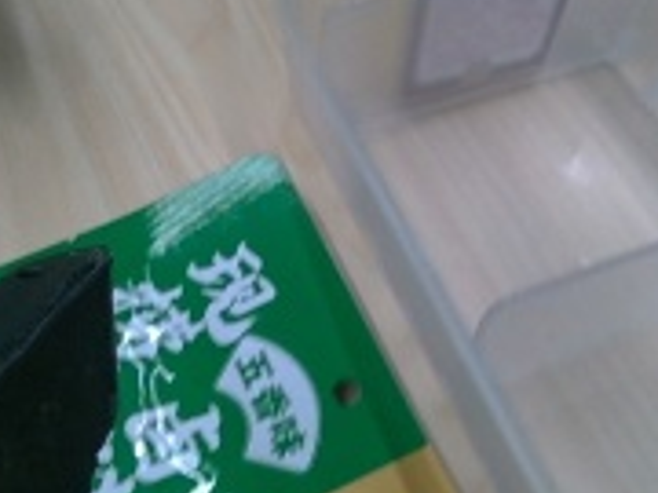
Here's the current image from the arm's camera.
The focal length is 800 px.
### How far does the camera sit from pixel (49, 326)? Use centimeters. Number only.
7.6

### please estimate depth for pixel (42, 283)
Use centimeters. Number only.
8.3

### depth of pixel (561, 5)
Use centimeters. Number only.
26.8

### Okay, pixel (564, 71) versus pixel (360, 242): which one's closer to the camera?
pixel (360, 242)

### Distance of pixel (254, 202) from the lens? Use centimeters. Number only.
24.7

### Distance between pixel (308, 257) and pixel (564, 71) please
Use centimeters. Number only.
13.6

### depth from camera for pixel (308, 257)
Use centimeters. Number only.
23.9

